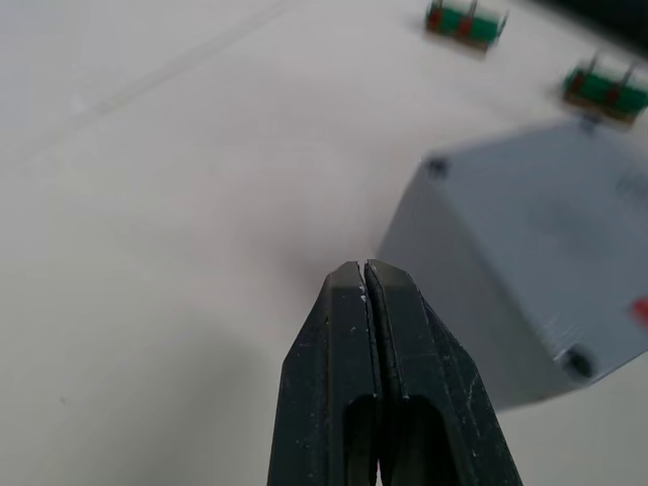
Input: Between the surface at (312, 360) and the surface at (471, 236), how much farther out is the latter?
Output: around 0.041 m
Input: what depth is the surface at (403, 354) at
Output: around 0.063 m
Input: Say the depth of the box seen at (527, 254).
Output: around 0.106 m
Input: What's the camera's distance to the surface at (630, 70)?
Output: around 0.258 m
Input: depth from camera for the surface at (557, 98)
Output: around 0.260 m
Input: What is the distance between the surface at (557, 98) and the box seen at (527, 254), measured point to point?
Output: around 0.208 m
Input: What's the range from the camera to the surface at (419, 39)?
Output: around 0.272 m
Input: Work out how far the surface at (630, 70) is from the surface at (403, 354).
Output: around 0.301 m
